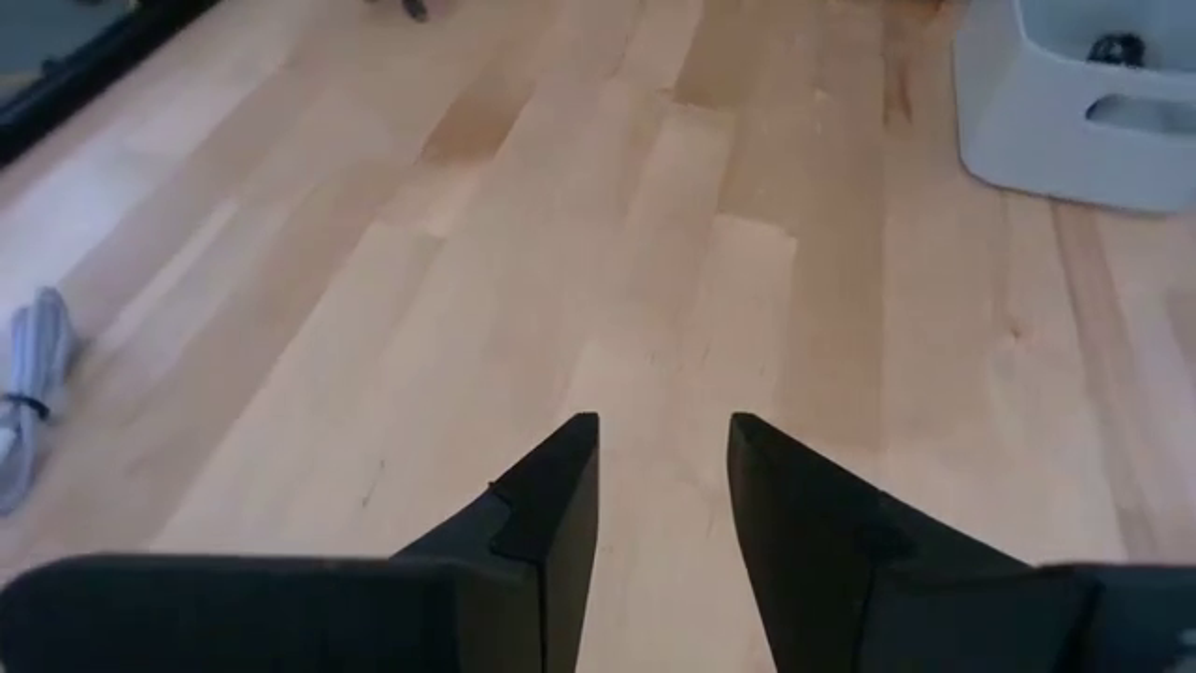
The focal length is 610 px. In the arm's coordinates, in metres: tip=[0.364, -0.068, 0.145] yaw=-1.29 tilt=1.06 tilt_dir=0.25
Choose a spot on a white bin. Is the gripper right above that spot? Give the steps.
White bin: at (1077, 128)
Going straight down, the gripper lands at: (614, 656)
Offset right in the picture ≈ 0.242 m
Offset up in the picture ≈ 0.232 m
Picture right, in the arm's axes = (cos(yaw), sin(yaw)) = (cos(-1.29), sin(-1.29)) = (0.277, -0.961)
Picture up, in the arm's axes = (-sin(yaw), cos(yaw)) = (0.961, 0.277)
Move = offset right × picture right + offset up × picture up = 0.242 × (0.277, -0.961) + 0.232 × (0.961, 0.277) = (0.290, -0.168) m
Goal = tip + move = (0.364, -0.068) + (0.290, -0.168) = (0.654, -0.236) m
Length of the move = √(0.290² + (-0.168)²) = 0.335 m
Lined up (within 0.02 m)? 0.335 ≥ 0.02, so no
